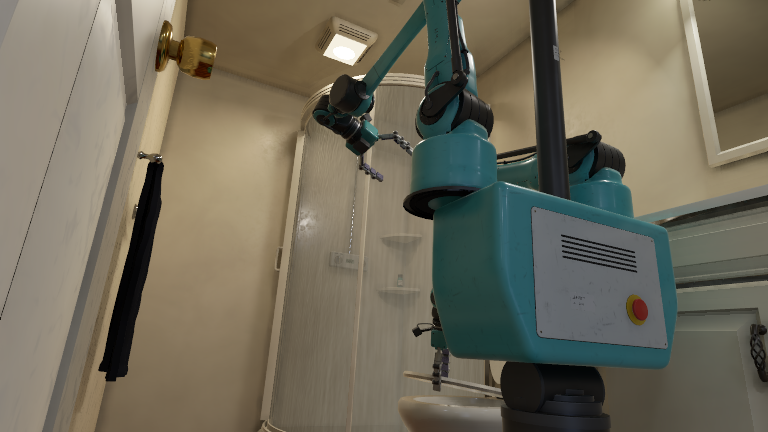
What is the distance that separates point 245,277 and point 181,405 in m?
0.703

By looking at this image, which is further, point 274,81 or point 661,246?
point 274,81

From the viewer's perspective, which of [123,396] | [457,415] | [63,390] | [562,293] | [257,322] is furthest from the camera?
[257,322]

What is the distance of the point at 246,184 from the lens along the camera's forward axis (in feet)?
8.515

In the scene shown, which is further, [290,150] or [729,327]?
[290,150]

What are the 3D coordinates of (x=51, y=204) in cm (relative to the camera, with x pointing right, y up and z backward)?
(-18.6, 0.6, -24.3)

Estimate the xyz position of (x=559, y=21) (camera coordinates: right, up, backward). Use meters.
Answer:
(0.836, 0.926, -2.072)

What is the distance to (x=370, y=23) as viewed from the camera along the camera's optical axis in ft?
7.326

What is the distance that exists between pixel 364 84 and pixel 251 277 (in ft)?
5.651

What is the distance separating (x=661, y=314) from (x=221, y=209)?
7.439 ft

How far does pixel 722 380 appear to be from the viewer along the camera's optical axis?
77.3cm

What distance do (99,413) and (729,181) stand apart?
2.662 metres

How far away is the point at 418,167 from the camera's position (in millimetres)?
727

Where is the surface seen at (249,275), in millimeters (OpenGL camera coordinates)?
(-766, -339, -2477)

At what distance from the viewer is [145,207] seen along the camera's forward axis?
1.188 metres

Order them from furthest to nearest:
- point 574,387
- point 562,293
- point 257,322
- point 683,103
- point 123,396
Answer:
point 257,322, point 123,396, point 683,103, point 574,387, point 562,293

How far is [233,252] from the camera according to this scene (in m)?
2.467

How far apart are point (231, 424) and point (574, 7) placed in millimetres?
2646

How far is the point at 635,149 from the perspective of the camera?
5.222 feet

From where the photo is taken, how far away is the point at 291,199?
2.607 metres

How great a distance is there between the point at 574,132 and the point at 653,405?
126.8 cm

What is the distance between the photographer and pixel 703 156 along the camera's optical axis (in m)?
1.376

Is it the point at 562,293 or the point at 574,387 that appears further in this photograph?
the point at 574,387
